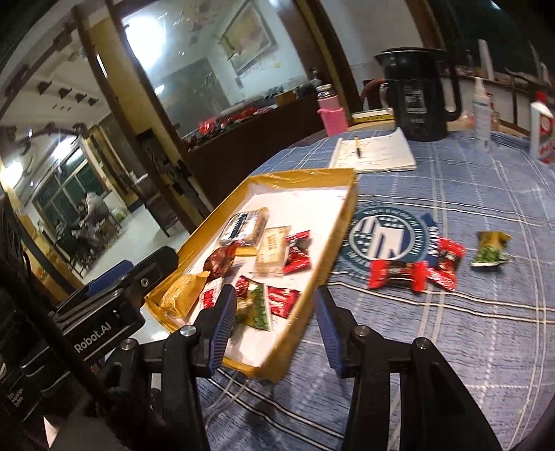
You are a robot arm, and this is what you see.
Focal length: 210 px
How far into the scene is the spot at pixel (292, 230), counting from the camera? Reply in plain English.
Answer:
Estimated at 316 millimeters.
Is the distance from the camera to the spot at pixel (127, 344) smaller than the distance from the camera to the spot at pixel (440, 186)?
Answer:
yes
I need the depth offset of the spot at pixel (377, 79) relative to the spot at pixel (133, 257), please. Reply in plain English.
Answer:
Depth difference is -1122 millimeters.
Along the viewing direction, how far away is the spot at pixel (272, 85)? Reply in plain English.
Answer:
Roughly 1323 millimeters.
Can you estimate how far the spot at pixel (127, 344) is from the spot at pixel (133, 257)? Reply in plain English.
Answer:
Estimated: 3024 millimeters.
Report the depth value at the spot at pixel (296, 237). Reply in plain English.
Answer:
Depth: 276 millimeters.
